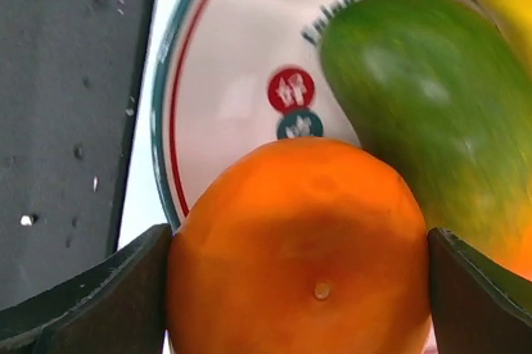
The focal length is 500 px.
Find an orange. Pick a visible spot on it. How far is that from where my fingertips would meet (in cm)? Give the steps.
Where the fingertips would meet: at (302, 237), depth ≈ 14.9 cm
Orange: at (298, 323), depth ≈ 11.8 cm
Ahead = object depth - fingertip depth = 11.8 - 14.9 = -3.1 cm
Right of the fingertips ≈ -0.1 cm
Down from the fingertips ≈ 1.7 cm
Straight-line distance = √(ahead² + right² + down²) = √((-3.1)² + (-0.1)² + 1.7²) = 3.5 cm
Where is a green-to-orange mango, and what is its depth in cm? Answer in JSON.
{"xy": [436, 96], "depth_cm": 15.1}
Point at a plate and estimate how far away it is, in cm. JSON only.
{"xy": [242, 86], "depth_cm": 18.5}
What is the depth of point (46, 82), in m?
0.179
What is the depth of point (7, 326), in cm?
7.7
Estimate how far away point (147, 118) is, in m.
0.190
